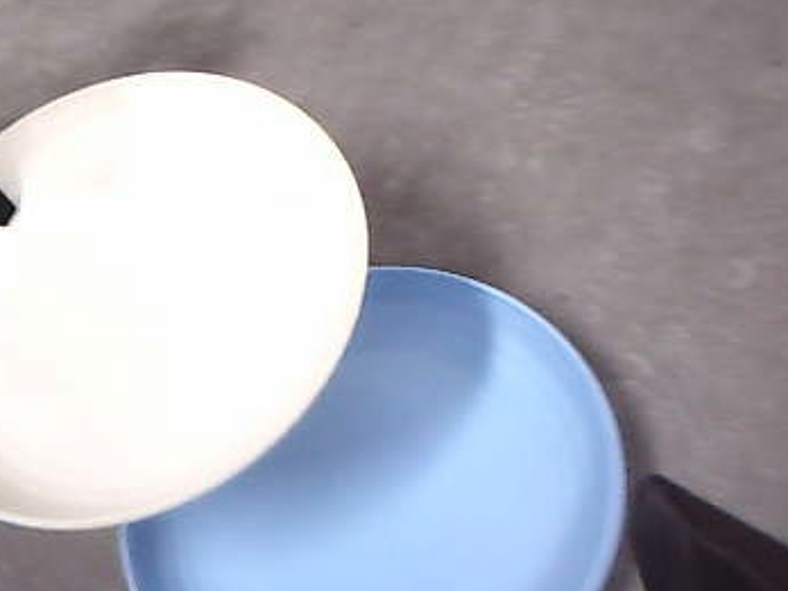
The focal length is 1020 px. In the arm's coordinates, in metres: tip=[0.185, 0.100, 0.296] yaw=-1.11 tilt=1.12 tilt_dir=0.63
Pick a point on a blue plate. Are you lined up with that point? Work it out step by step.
Blue plate: pixel (410, 553)
Going straight down, the gripper lands: below the picture
Offset right in the picture ≈ -0.027 m
Offset up in the picture ≈ 0.121 m
Picture right, in the arm's axes = (cos(yaw), sin(yaw)) = (cos(-1.11), sin(-1.11)) = (0.445, -0.896)
Picture up, in the arm's axes = (-sin(yaw), cos(yaw)) = (0.896, 0.445)
Move = offset right × picture right + offset up × picture up = -0.027 × (0.445, -0.896) + 0.121 × (0.896, 0.445) = (0.096, 0.078) m
New position = tip + move = (0.185, 0.100) + (0.096, 0.078) = (0.281, 0.178) m
Length of the move = √(0.096² + 0.078²) = 0.124 m
Lined up (within 0.02 m)? 0.124 ≥ 0.02, so no
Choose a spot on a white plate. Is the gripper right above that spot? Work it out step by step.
White plate: pixel (93, 358)
Going straight down, the gripper lands: below the picture
Offset right in the picture ≈ -0.128 m
Offset up in the picture ≈ 0.176 m
Picture right, in the arm's axes = (cos(yaw), sin(yaw)) = (cos(-1.11), sin(-1.11)) = (0.445, -0.896)
Picture up, in the arm's axes = (-sin(yaw), cos(yaw)) = (0.896, 0.445)
Move = offset right × picture right + offset up × picture up = -0.128 × (0.445, -0.896) + 0.176 × (0.896, 0.445) = (0.101, 0.193) m
New position = tip + move = (0.185, 0.100) + (0.101, 0.193) = (0.286, 0.293) m
Length of the move = √(0.101² + 0.193²) = 0.218 m
Lined up (within 0.02 m)? 0.218 ≥ 0.02, so no
